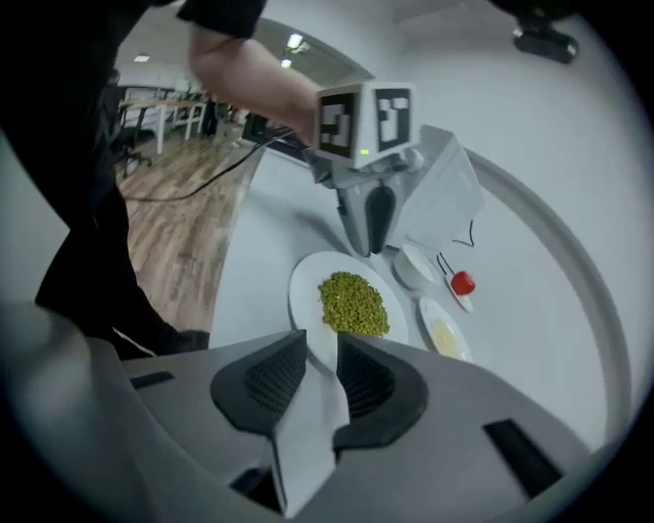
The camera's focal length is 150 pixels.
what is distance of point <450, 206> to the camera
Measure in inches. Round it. It's about 11 inches away.
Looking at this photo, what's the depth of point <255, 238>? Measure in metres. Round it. About 0.17 metres.
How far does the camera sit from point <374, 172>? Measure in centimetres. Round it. Maybe 14 centimetres.
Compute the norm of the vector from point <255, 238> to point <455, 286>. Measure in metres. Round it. They're about 0.56 metres apart.
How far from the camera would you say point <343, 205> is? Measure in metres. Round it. Maybe 0.18 metres.
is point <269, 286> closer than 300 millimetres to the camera Yes.
